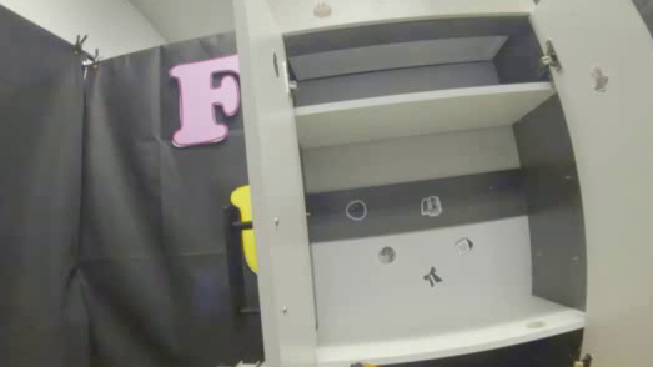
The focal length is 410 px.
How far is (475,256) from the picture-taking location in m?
0.73

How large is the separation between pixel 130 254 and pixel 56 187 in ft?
1.10

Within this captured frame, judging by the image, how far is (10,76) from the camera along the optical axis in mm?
977

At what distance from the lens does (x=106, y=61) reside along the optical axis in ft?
3.59

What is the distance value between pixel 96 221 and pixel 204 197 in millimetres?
336

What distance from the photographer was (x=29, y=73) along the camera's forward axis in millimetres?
1066

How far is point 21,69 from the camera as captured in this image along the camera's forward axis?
1029 mm

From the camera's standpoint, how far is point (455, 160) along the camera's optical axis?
29.36 inches

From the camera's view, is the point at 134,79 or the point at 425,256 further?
the point at 134,79

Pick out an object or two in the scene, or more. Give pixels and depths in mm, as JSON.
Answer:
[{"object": "grey shoe cabinet", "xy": [411, 112], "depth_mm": 631}]

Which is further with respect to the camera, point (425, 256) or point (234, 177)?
point (234, 177)

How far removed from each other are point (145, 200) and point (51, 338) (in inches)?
23.32

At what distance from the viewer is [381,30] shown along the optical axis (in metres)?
0.67

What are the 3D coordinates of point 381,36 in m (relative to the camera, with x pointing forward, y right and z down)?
(0.690, 0.111, -0.304)

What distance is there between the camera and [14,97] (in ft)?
3.27

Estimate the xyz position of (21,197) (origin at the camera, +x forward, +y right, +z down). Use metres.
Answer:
(0.975, -0.936, 0.054)

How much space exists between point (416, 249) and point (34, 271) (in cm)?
106.9
